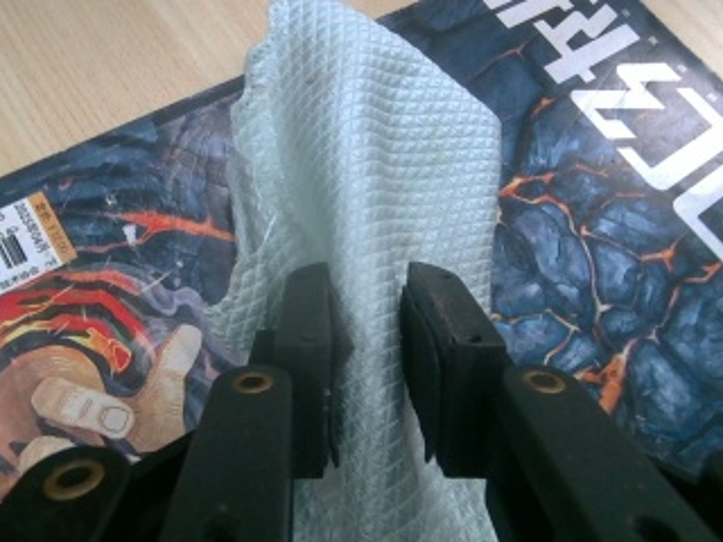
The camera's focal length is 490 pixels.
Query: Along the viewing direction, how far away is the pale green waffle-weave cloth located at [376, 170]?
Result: Looks like 9.5cm.
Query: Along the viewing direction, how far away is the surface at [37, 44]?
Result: Looks like 13.6cm.
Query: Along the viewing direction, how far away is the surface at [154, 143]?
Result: Looks like 12.1cm.
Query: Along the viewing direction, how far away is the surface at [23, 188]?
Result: Looks like 11.1cm.
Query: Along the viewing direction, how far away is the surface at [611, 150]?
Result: Looks like 15.0cm.
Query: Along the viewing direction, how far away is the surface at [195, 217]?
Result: Looks like 11.6cm.
